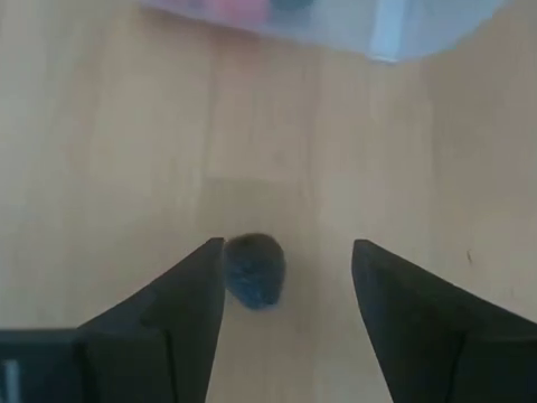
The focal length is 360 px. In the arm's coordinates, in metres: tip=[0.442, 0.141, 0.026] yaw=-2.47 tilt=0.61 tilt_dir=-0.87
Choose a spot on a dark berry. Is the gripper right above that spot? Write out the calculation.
Dark berry: pixel (254, 269)
Spot straight below the gripper: (288, 271)
Error right in the picture ≈ -0.012 m
Error up in the picture ≈ 0.001 m
Picture right, in the arm's axes = (cos(yaw), sin(yaw)) = (cos(-2.47), sin(-2.47)) = (-0.783, -0.622)
Picture up, in the arm's axes = (-sin(yaw), cos(yaw)) = (0.622, -0.783)
Move = error right · picture right + error up · picture up = -0.012 · (-0.783, -0.622) + 0.001 · (0.622, -0.783) = (0.010, 0.007) m
Target = tip + move = (0.442, 0.141) + (0.010, 0.007) = (0.452, 0.148) m
Length of the move = √(0.010² + 0.007²) = 0.012 m
Lined up (within 0.02 m)? 0.012 < 0.02, so yes
